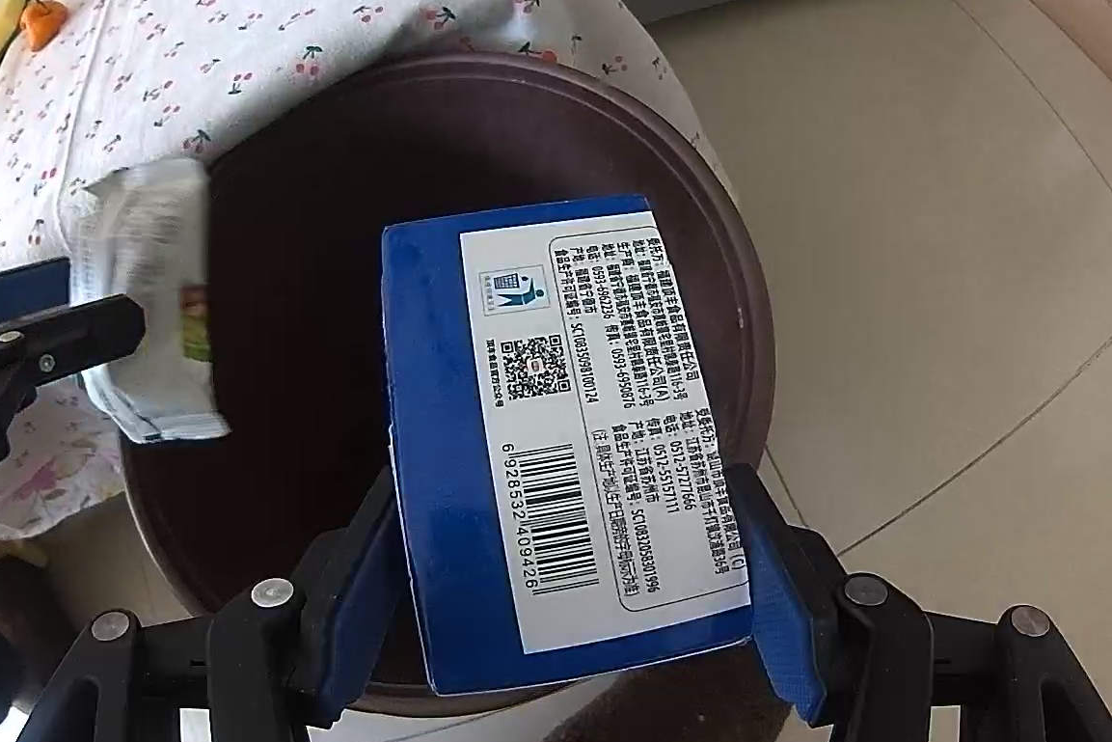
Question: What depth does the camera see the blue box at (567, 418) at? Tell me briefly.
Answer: About 0.100 m from the camera.

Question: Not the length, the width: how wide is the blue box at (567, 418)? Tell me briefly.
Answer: Approximately 0.056 m.

